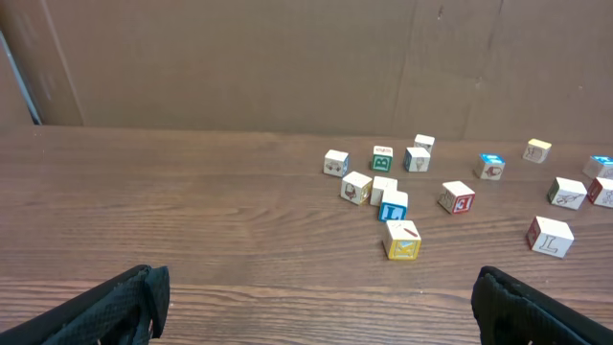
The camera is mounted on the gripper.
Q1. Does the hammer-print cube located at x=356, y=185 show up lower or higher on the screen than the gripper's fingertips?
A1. higher

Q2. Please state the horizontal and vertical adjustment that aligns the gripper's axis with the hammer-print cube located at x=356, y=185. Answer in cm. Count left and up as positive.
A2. [-6, -12]

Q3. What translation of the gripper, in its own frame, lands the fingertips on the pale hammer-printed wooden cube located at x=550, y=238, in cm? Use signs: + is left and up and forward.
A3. [-27, -14, 20]

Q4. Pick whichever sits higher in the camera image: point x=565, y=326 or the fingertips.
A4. the fingertips

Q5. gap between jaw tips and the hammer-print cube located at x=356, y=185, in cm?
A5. 32

